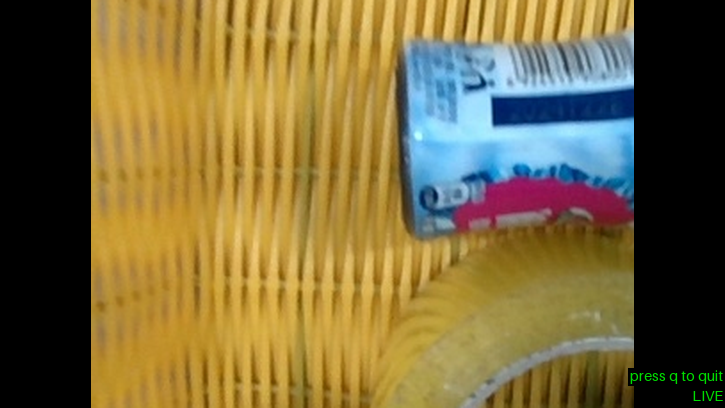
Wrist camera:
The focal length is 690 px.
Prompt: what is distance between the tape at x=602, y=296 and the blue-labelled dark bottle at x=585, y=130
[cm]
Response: 3.7 centimeters

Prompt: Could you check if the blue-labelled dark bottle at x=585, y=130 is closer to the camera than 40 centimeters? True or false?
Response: true

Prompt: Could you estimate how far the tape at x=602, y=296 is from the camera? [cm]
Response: 14.9 centimeters

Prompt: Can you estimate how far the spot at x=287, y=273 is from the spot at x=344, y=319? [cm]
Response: 2.2 centimeters

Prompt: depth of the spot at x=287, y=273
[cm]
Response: 20.3 centimeters

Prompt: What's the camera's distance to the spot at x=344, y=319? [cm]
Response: 20.5 centimeters

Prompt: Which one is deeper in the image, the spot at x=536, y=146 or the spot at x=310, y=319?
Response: the spot at x=310, y=319

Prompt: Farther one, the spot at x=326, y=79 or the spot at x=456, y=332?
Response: the spot at x=326, y=79

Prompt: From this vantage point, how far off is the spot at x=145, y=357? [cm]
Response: 18.8 centimeters

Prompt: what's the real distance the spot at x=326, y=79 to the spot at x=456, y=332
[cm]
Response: 8.3 centimeters

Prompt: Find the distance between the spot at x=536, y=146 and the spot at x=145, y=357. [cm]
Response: 11.8 centimeters

